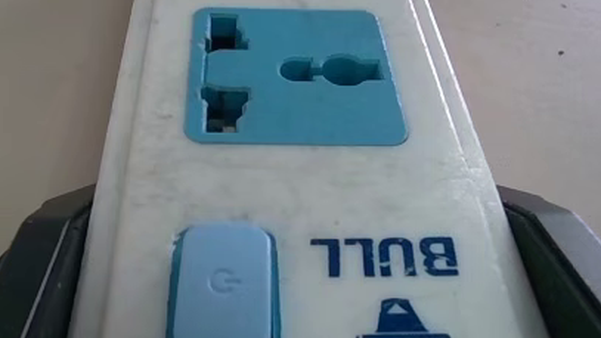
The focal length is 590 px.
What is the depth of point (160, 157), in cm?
8.5
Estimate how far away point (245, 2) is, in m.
0.110
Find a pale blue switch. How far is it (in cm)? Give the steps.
Pixel: (222, 325)
Opposite edges: (176, 297), (271, 301)
Apparent size = √((271 - 176)² + (301 - 297)²) = 95 px
Actual size ≈ 1.1 cm
Depth = focal length · actual size / apparent size = 590 · 1.1 / 95 = 6.8 cm
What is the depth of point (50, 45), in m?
0.145
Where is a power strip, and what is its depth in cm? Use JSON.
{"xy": [307, 322], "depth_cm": 6.9}
